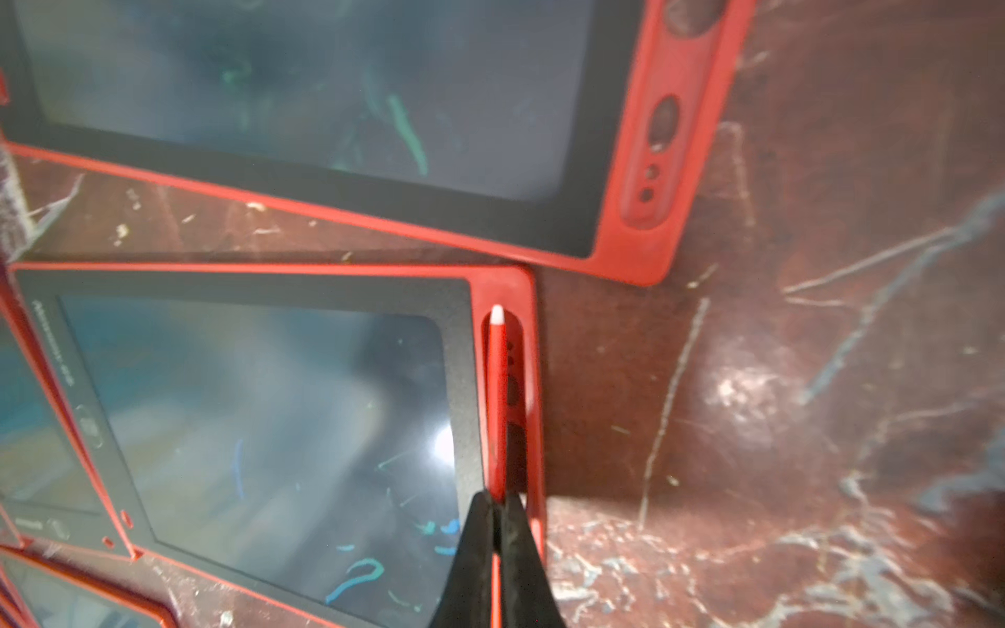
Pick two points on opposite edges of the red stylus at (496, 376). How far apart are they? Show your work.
Actual size ≈ 4.5 cm
Edges: (495, 499), (498, 305)
Size in the image = sqrt((498 - 495)^2 + (499 - 305)^2) = 194 px
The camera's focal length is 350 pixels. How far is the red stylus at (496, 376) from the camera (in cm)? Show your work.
Distance from the camera = focal length * actual size / size in the image = 350 * 4.5 / 194 = 8.1 cm
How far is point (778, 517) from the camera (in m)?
0.082
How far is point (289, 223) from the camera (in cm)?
10.2
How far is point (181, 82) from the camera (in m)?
0.096
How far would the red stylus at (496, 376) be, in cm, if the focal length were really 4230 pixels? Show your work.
Distance from the camera = focal length * actual size / size in the image = 4230 * 4.5 / 194 = 98.1 cm
